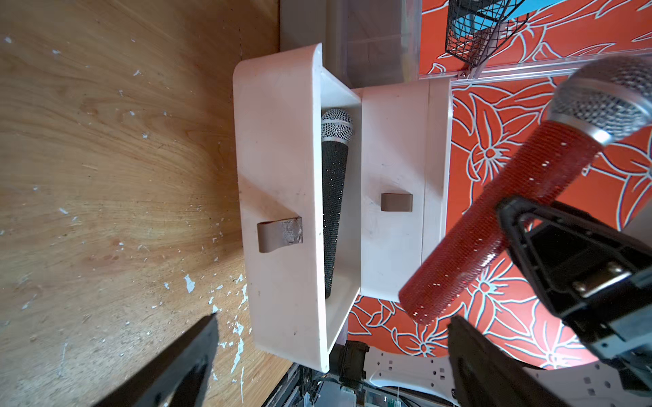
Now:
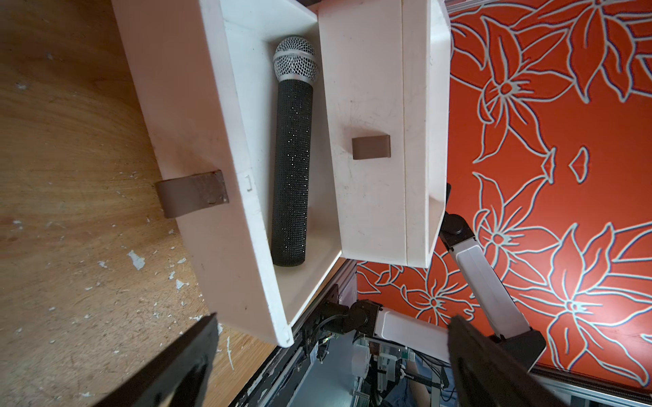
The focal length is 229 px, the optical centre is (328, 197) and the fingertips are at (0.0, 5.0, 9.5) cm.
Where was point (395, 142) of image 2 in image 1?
[416, 200]
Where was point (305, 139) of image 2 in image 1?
[340, 189]
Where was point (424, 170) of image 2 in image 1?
[439, 225]
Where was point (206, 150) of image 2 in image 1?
[292, 200]
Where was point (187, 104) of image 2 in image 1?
[283, 166]
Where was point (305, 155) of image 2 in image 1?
[339, 202]
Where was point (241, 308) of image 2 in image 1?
[290, 333]
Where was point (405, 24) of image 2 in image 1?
[430, 115]
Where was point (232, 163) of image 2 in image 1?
[313, 213]
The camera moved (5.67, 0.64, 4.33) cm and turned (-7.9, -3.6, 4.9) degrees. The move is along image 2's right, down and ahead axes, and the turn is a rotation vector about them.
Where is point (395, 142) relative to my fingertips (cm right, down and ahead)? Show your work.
In image 1: (416, 200)
Lens distortion: small
Without the rotation = (416, 200) rotated by (7.9, 3.6, -4.9) degrees = (433, 159)
Parallax in x = 433 - 395 = 38 px
Pixels from centre = 433 - 328 = 105 px
Depth = (focal length × move right - pixels from centre × move ahead) / parallax = (229 × 5.67 - 105 × 4.33) / 38 = (1298.43 - 454.65) / 38 = 843.78 / 38 = 22.2 cm
Right of the camera ≈ 6.5 cm
Down from the camera ≈ -5.0 cm
From the fingertips = (right, down, depth) - fingertips = (6.5, -5.0, 22.2) - (0.0, 5.0, 9.5) = (6.5, -10.0, 12.7) cm
Between the fingers? no
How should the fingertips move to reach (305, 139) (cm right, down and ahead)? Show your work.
In image 1: (340, 189)
Lens distortion: small
Without the rotation = (340, 189) rotated by (7.9, 3.6, -4.9) degrees = (353, 155)
Parallax in x = 353 - 305 = 48 px
Pixels from centre = 353 - 328 = 25 px
Depth = (focal length × move right - pixels from centre × move ahead) / parallax = (229 × 5.67 - 25 × 4.33) / 48 = (1298.43 - 108.25) / 48 = 1190.18 / 48 = 24.8 cm
Right of the camera ≈ -2.5 cm
Down from the camera ≈ -5.8 cm
From the fingertips = (right, down, depth) - fingertips = (-2.5, -5.8, 24.8) - (0.0, 5.0, 9.5) = (-2.5, -10.8, 15.3) cm
Between the fingers? no
